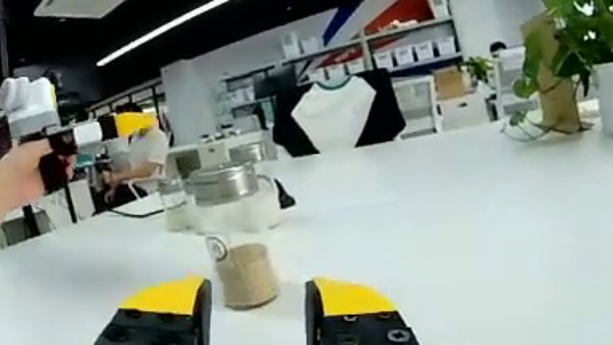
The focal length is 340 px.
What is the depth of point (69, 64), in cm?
209.5
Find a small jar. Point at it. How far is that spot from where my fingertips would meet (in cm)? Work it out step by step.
Where the fingertips would meet: at (286, 266), depth ≈ 12.8 cm
Small jar: at (227, 191), depth ≈ 25.9 cm
Forward = object depth − fingertip depth = 25.9 − 12.8 = 13.1 cm
Right of the fingertips ≈ -3.6 cm
Down from the fingertips ≈ -0.6 cm
Straight-line distance = √(forward² + right² + down²) = √(13.1² + (-3.6)² + (-0.6)²) = 13.6 cm
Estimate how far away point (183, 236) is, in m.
0.517
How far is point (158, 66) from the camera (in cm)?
582.1
